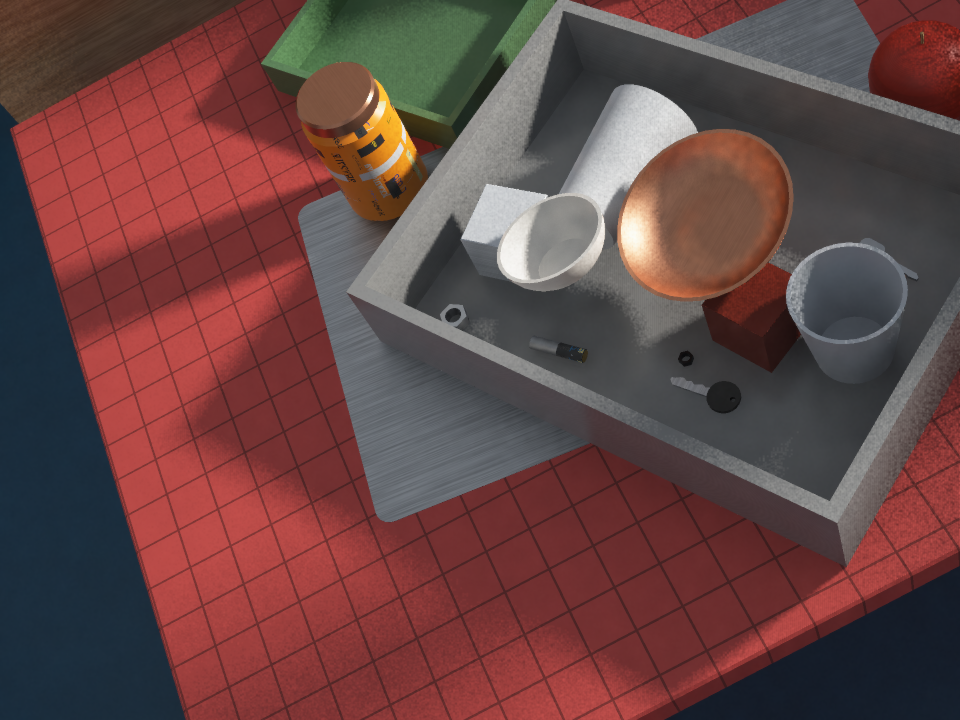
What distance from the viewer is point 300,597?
1.049m

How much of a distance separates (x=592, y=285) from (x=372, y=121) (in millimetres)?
208

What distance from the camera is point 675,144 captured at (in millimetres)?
1041

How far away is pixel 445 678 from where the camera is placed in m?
0.987

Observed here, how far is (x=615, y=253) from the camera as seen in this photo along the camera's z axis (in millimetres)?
1110

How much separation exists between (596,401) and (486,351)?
92 millimetres

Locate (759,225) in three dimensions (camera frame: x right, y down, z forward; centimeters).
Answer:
(19.5, -9.4, 101.1)

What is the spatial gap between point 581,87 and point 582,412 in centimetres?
33.5

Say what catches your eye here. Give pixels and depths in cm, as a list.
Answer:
- cup (849, 309): 101.5 cm
- key (713, 394): 102.4 cm

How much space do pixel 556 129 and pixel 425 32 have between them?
0.178m

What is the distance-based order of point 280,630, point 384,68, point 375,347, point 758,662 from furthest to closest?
point 384,68, point 375,347, point 280,630, point 758,662

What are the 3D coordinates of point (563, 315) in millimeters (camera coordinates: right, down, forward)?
(63, -34, 1096)

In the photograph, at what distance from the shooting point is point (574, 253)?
1.054 metres

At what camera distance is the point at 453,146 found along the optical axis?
3.652 ft

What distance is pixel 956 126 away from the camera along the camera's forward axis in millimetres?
992

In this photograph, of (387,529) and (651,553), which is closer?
(651,553)

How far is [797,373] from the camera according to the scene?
101.7 cm

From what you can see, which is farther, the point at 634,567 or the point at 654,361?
the point at 654,361
